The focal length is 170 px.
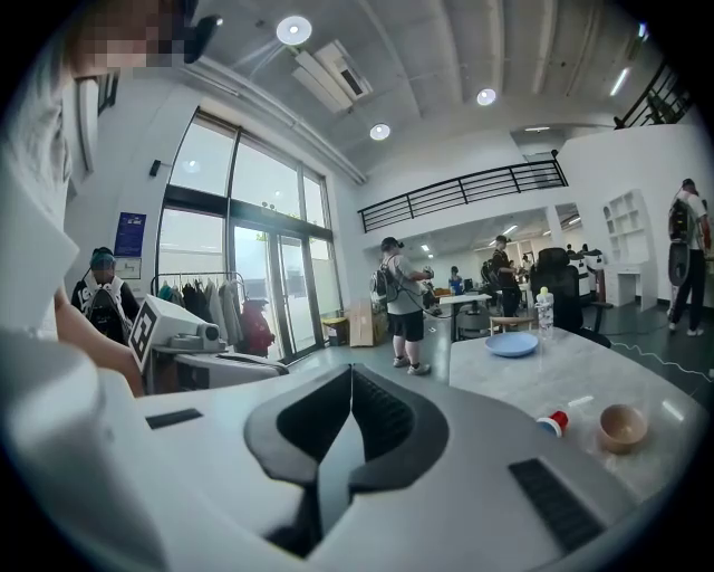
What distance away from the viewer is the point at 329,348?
3213mm

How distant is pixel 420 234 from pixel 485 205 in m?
1.726

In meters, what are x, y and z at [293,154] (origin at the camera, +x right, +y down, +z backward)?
(-1.377, -2.815, -3.105)

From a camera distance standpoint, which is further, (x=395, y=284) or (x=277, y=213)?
(x=277, y=213)

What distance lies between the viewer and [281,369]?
0.404ft

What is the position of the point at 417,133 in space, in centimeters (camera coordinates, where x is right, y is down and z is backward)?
(168.9, -404.9, -358.1)

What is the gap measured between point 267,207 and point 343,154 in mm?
2569

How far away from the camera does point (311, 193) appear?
371.0 cm

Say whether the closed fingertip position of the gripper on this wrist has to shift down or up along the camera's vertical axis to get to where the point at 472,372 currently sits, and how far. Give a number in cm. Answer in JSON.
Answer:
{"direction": "down", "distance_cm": 28.1}

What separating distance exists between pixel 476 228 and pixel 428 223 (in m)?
1.307

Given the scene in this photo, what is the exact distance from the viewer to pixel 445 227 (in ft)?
11.817

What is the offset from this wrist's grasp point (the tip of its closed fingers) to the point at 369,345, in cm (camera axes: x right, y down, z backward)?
(26.2, 113.9, -290.5)

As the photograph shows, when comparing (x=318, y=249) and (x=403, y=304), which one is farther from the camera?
(x=318, y=249)

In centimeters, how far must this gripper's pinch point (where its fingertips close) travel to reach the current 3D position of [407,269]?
184.1

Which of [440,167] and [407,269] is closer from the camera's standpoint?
[407,269]

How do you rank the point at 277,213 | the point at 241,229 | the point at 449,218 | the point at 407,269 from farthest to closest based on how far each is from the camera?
the point at 449,218 → the point at 277,213 → the point at 241,229 → the point at 407,269

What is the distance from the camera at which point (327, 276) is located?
12.060ft

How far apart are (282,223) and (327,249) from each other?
1.267 meters

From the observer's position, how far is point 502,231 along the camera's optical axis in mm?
3805

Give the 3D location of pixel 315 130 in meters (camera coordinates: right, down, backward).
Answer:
(-0.891, -3.301, -2.893)

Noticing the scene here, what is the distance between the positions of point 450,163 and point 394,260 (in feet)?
12.130

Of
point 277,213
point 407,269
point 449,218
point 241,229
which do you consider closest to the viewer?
point 407,269

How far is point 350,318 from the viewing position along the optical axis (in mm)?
3281

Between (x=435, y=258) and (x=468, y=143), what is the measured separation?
132.61 inches

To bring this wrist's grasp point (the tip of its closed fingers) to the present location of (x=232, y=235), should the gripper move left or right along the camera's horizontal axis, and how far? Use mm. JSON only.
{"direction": "left", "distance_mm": 1766}

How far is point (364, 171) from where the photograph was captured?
460.0cm

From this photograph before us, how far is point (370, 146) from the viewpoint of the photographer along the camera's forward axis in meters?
4.001
